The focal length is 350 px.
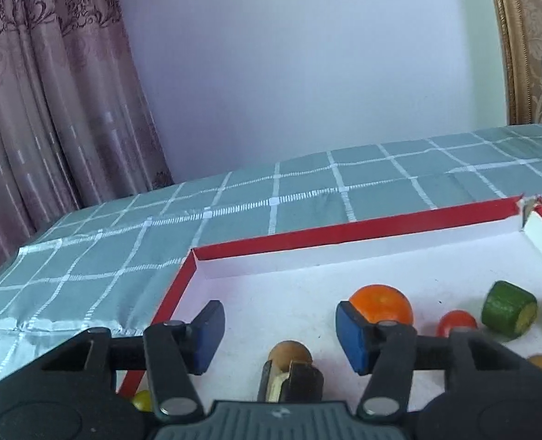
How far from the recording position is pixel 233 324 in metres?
0.255

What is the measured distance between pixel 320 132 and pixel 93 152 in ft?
2.381

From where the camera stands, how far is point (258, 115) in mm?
1118

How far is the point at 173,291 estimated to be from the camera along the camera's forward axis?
0.869ft

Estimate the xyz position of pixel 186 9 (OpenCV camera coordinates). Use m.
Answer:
(-0.291, -0.717, 0.995)

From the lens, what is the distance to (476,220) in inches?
10.39

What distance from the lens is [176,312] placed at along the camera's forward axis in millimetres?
257

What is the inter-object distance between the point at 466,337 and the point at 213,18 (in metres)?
1.172

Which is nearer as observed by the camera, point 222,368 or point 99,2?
point 222,368

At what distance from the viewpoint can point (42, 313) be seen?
320 millimetres

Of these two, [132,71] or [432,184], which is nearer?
[432,184]

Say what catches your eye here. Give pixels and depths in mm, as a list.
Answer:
- green cucumber chunk (509, 310): 167 mm
- white floor (290, 301): 263 mm
- small yellow-green fruit (142, 399): 165 mm
- dark chunk (290, 379): 160 mm

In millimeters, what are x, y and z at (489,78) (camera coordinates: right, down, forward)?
(646, -425, 817)

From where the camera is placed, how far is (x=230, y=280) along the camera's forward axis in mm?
306

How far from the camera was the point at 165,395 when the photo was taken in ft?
0.210

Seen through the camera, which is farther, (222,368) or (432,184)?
(432,184)

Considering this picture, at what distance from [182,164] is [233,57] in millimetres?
465

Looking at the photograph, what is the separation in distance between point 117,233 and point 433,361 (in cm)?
46.8
